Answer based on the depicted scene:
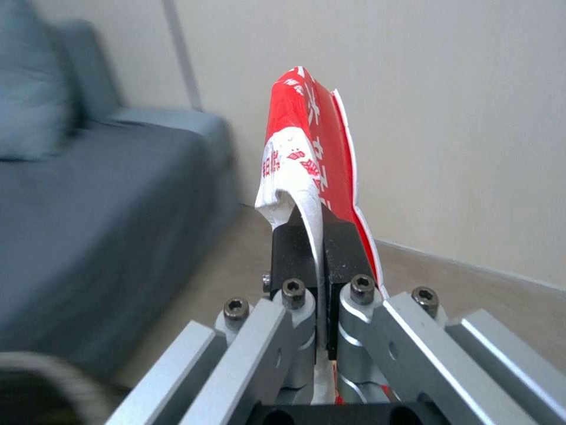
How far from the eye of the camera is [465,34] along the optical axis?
503mm

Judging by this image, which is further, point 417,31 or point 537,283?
point 537,283

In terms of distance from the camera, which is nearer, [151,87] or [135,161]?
[135,161]

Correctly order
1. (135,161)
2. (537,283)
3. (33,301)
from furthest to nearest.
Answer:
(135,161) → (537,283) → (33,301)

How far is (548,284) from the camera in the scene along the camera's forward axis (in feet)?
2.074

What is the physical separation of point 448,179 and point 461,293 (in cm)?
21.2

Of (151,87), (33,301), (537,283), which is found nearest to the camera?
(33,301)

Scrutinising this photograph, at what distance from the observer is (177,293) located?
0.851m

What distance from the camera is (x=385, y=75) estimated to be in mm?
604

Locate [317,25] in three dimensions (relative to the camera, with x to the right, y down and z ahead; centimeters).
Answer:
(7.3, -31.3, 62.9)

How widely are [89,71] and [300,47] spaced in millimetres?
811

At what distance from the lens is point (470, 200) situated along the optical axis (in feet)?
2.078

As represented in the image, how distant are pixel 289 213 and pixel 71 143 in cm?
111.3

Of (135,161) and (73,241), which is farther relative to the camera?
(135,161)

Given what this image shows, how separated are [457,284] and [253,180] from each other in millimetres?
635

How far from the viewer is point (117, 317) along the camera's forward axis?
2.072ft

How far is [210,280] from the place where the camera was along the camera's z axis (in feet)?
2.884

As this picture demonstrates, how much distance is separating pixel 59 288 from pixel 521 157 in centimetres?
90.0

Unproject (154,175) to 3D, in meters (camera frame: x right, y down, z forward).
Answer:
(-0.323, -0.072, 0.709)

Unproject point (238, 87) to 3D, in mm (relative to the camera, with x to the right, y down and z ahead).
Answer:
(-130, -268, 808)

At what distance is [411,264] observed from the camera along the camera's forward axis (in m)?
0.763

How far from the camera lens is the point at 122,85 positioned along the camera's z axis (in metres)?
1.074

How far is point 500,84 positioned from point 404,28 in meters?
0.187
